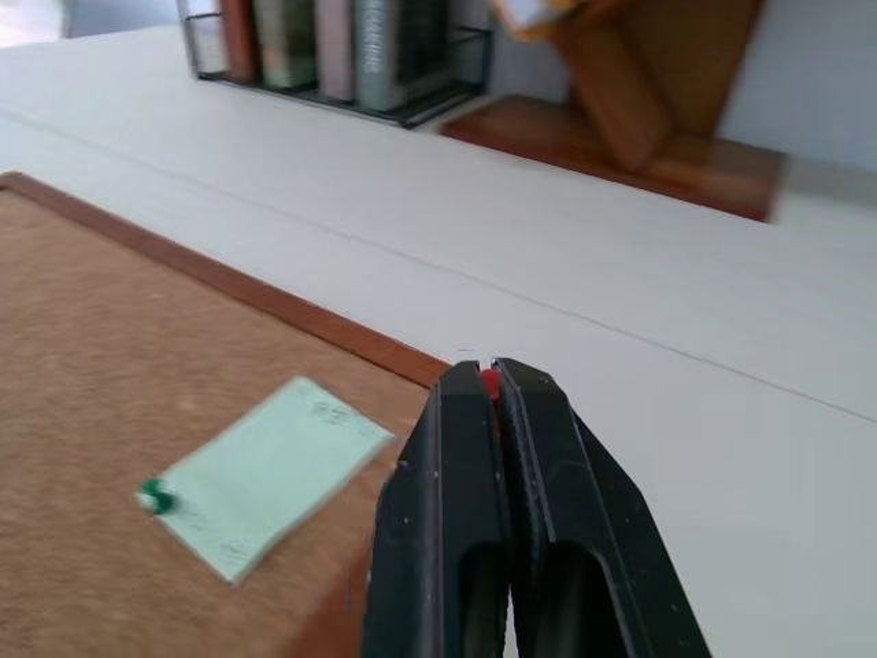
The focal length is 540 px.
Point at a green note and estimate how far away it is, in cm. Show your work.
Location: (267, 472)
Opposite edges: (183, 540), (337, 399)
Apparent size = √((337 − 183)² + (540 − 399)²) = 209 px
Actual size ≈ 7.5 cm
Depth = focal length × actual size / apparent size = 540 × 7.5 / 209 = 19.4 cm
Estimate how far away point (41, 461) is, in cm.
18.7
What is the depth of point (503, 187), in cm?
40.6
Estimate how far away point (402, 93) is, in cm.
49.8
